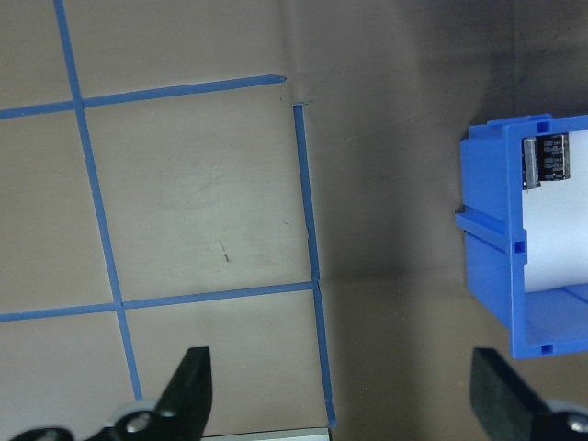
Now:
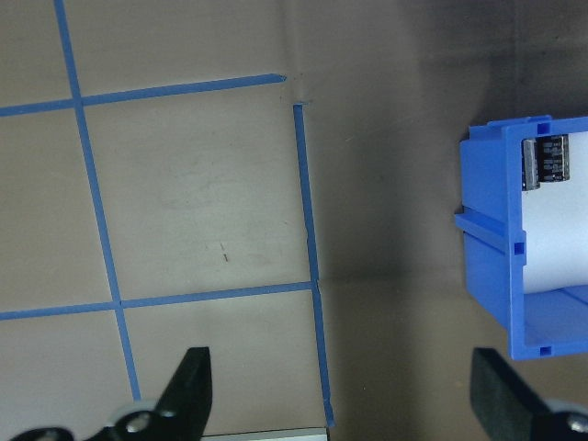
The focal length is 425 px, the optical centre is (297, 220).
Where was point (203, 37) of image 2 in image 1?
[203, 38]
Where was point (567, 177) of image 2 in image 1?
[567, 176]
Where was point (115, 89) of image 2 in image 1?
[115, 91]
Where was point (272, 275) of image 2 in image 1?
[273, 275]
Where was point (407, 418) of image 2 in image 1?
[409, 418]
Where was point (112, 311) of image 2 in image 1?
[114, 312]
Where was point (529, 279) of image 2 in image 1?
[530, 278]
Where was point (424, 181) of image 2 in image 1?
[424, 181]
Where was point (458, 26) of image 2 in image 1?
[458, 25]
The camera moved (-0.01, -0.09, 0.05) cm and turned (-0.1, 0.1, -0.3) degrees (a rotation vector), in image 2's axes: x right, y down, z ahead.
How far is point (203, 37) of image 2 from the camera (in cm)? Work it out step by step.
Same point in image 1: (203, 38)
Lens distortion: small
Without the rotation = (203, 38) rotated by (0.1, -0.1, 0.3) degrees = (203, 37)
Parallax in x = 203 - 203 = 0 px, too small to triangulate
Depth ≈ 45.4 cm
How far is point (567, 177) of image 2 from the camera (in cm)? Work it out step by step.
Same point in image 1: (567, 176)
Lens distortion: small
Without the rotation = (567, 176) rotated by (0.1, -0.1, 0.3) degrees = (566, 177)
Parallax in x = 566 - 567 = -1 px, too small to triangulate
Depth ≈ 43.7 cm
